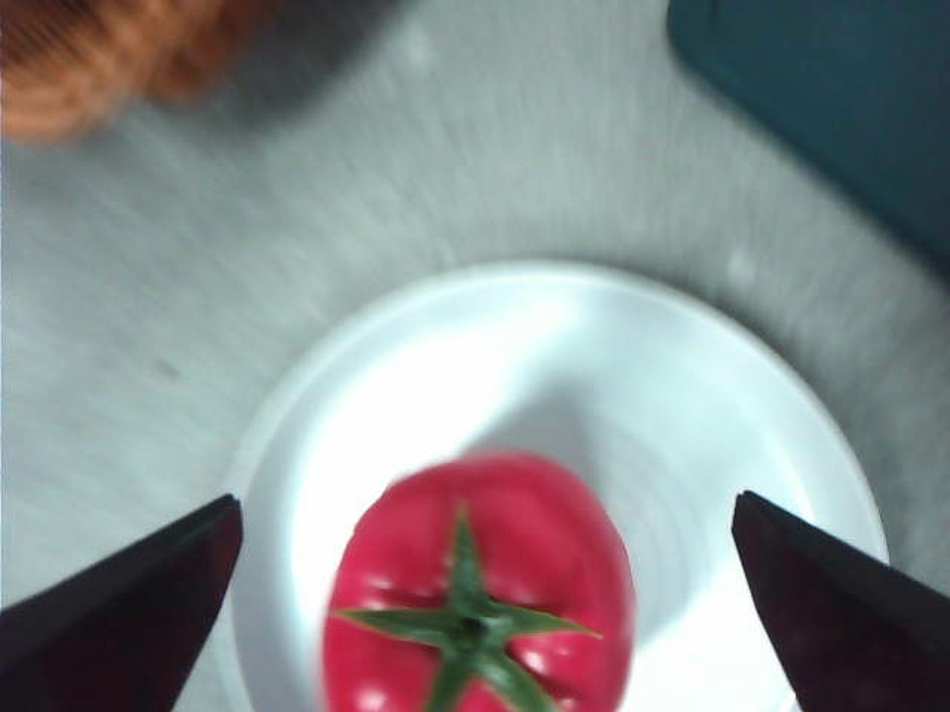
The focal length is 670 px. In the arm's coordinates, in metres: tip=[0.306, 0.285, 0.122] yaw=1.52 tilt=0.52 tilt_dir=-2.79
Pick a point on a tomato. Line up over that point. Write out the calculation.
Tomato: pixel (480, 586)
Spot straight below the gripper: (516, 499)
Offset right in the image ≈ -0.006 m
Offset up in the image ≈ -0.017 m
Image right, in the arm's axes = (cos(yaw), sin(yaw)) = (cos(1.52), sin(1.52)) = (0.051, 0.999)
Image up, in the arm's axes = (-sin(yaw), cos(yaw)) = (-0.999, 0.051)
Move = offset right × image right + offset up × image up = -0.006 × (0.051, 0.999) + (-0.017) × (-0.999, 0.051) = (0.017, -0.007) m
New position = tip + move = (0.306, 0.285) + (0.017, -0.007) = (0.323, 0.278) m
Length of the move = √(0.017² + (-0.007)²) = 0.018 m
Lined up already (within 0.02 m)? 0.018 < 0.02, so yes
